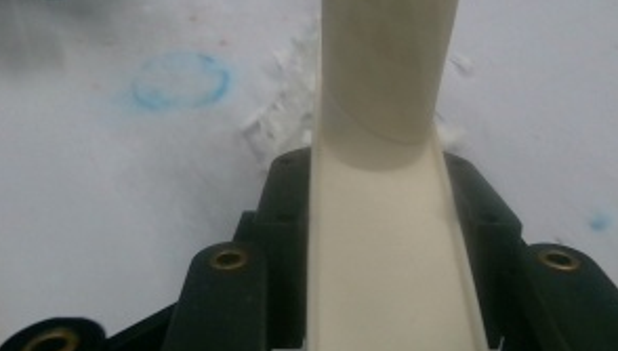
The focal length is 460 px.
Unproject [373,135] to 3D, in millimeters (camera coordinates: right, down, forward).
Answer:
(14, -8, 97)

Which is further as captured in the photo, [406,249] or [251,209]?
[251,209]

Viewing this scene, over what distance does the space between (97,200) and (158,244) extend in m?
0.036

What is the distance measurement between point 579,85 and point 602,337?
0.765ft

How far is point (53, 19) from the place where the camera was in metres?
0.269

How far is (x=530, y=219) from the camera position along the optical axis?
0.193m

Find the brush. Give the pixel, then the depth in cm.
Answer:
[396,270], 7.7 cm

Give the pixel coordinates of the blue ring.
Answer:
[179,80]

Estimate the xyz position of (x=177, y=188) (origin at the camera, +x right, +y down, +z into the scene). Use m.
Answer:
(-0.056, 0.005, 0.200)

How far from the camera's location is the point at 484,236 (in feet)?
0.257

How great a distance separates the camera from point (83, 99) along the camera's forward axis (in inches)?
9.09

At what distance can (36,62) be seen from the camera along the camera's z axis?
0.247 meters

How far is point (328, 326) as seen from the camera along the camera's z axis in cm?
7.1

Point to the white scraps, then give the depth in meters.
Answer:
(280, 116), 0.225 meters

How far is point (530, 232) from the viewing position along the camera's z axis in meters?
0.190

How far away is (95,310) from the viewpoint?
0.169 metres

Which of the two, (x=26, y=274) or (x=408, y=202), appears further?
(x=26, y=274)

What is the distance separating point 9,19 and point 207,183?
0.559 feet

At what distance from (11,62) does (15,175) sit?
0.079 m
